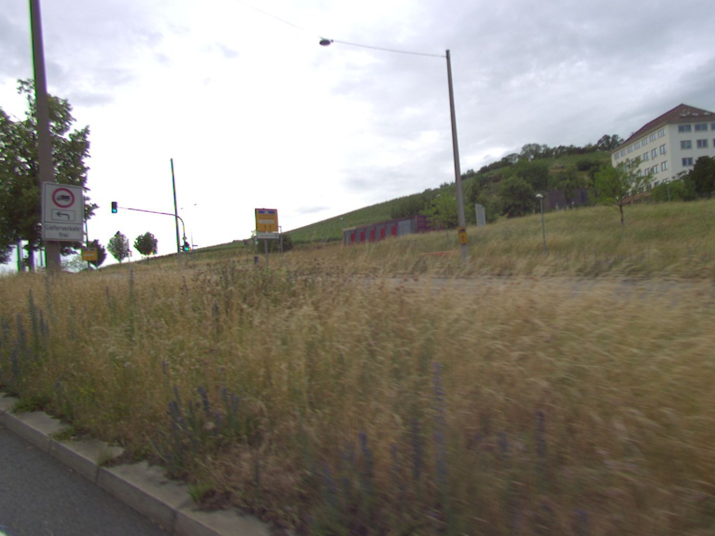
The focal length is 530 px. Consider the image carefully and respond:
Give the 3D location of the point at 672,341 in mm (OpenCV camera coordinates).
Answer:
(2610, 591, 4152)

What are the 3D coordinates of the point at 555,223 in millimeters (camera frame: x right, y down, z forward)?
(16836, -3654, 43131)

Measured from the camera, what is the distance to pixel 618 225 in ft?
121

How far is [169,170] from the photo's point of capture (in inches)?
2265

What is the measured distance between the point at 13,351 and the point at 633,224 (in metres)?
38.1

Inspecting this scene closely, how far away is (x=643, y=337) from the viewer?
348cm

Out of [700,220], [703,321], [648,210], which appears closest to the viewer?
[703,321]

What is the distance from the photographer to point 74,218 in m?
16.0

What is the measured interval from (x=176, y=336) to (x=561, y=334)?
557 cm

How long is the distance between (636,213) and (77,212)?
128 ft

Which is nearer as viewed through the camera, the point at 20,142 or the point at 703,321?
the point at 703,321

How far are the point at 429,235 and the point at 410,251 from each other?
8.72 metres

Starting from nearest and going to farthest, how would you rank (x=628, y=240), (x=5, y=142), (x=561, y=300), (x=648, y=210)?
(x=561, y=300) < (x=5, y=142) < (x=628, y=240) < (x=648, y=210)

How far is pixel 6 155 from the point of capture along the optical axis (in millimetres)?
20583

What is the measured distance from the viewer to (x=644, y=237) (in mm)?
31100

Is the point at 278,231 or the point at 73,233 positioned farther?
the point at 278,231

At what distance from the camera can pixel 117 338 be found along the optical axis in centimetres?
780

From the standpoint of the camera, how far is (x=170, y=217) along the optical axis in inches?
2079

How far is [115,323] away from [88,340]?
0.42 m

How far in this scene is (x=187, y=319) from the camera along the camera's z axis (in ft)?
24.4

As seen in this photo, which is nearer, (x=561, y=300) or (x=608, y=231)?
(x=561, y=300)

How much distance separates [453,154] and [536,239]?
1032cm

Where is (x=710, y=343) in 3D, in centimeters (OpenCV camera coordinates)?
(224, 47, 315)
